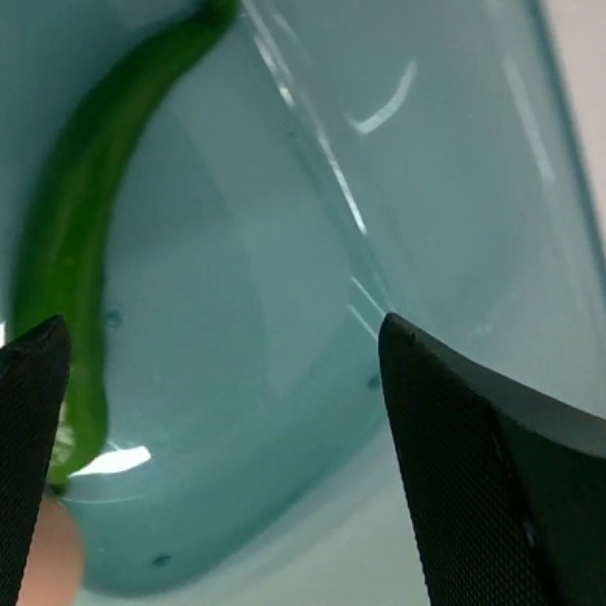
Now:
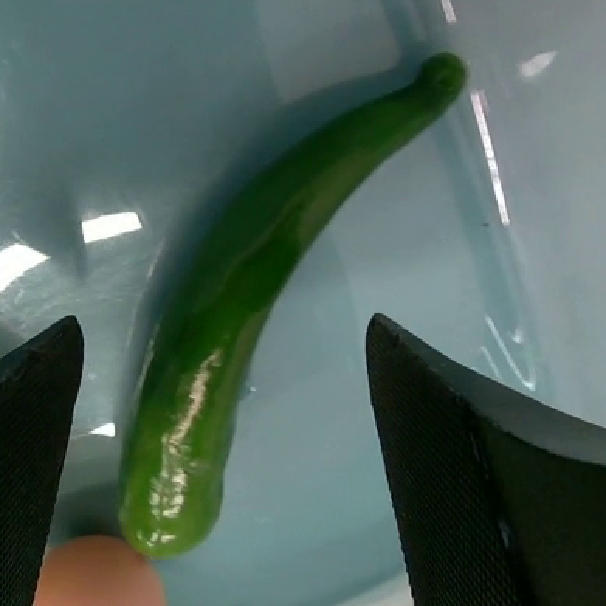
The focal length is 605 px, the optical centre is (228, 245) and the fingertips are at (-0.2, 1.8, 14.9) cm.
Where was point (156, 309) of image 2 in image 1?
[13, 249]
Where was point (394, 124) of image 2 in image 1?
[185, 42]
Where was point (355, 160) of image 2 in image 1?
[159, 75]
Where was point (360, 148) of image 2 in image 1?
[160, 65]
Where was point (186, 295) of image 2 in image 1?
[35, 243]
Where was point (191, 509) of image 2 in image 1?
[78, 418]
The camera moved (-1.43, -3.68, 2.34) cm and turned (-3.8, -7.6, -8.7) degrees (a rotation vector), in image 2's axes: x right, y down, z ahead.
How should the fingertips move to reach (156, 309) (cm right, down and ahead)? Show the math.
In image 1: (13, 249)
Lens distortion: small
Corrected for the turn = (13, 249) rotated by (3.8, 7.6, 8.7) degrees = (104, 184)
Shift in y = 184 - 309 = -125 px
Pixels from centre = 184 - 245 = -61 px
Depth = (focal length * move down - pixels from centre * move ahead) / shift = (605 * (-3.68) - (-61) * 2.34) / (-125) = (-2226.4 - (-142.74)) / (-125) = -2083.66 / (-125) = 16.7 cm
Right of the camera = (x - centre x) * depth / focal length = (156 - 228) * 16.7 / 605 = -2.0 cm
Down from the camera = (y - centre y) * depth / focal length = (309 - 245) * 16.7 / 605 = 1.8 cm
Offset = (right, down, depth) - fingertips = (-2.0, 1.8, 16.7) - (-0.2, 1.8, 14.9) = (-1.8, 0.0, 1.8) cm
Between the fingers? maybe
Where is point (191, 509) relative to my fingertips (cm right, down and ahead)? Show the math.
In image 1: (78, 418)
Lens distortion: small
Corrected for the turn = (78, 418) rotated by (3.8, 7.6, 8.7) degrees = (142, 354)
Shift in y = 354 - 509 = -155 px
Pixels from centre = 354 - 245 = 109 px
Depth = (focal length * move down - pixels from centre * move ahead) / shift = (605 * (-3.68) - 109 * 2.34) / (-155) = (-2226.4 - 255.06) / (-155) = -2481.46 / (-155) = 16.0 cm
Right of the camera = (x - centre x) * depth / focal length = (191 - 228) * 16.0 / 605 = -1.0 cm
Down from the camera = (y - centre y) * depth / focal length = (509 - 245) * 16.0 / 605 = 7.0 cm
Offset = (right, down, depth) - fingertips = (-1.0, 7.0, 16.0) - (-0.2, 1.8, 14.9) = (-0.8, 5.2, 1.1) cm
Between the fingers? no
